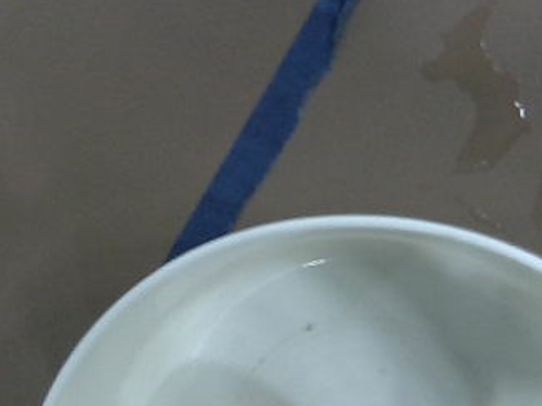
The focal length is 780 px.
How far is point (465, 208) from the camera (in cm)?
16.5
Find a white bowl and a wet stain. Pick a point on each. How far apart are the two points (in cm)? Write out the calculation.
White bowl: pixel (415, 373), depth ≈ 16.8 cm
Wet stain: pixel (464, 62), depth ≈ 16.2 cm
Difference across the image ≈ 6.7 cm
Depth difference = 16.8 - 16.2 = 0.6 cm
Total distance = √(difference across the image² + depth difference²) = √(6.7² + 0.6²) = 6.7 cm
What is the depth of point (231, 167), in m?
0.173
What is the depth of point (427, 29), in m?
0.162
